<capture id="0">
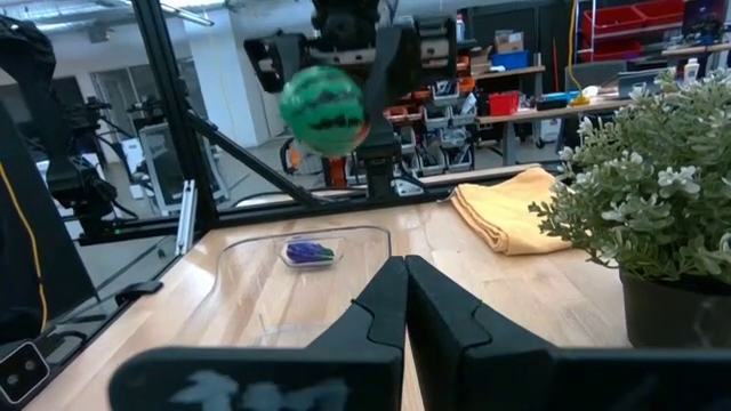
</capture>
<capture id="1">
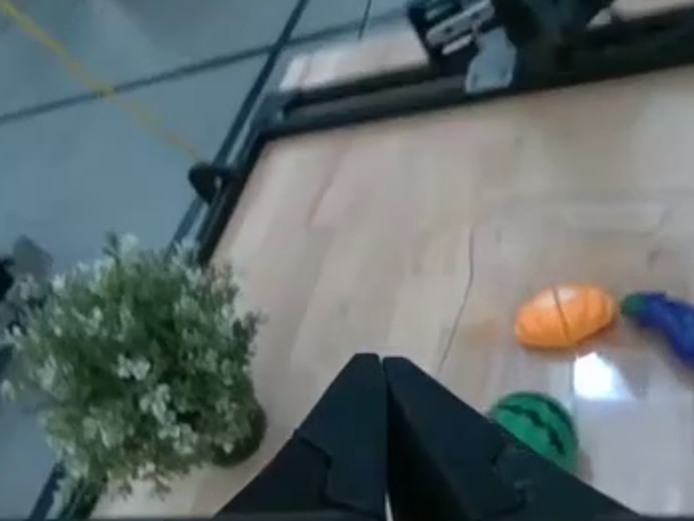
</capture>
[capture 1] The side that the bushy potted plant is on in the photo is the left.
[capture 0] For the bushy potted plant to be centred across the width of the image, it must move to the left.
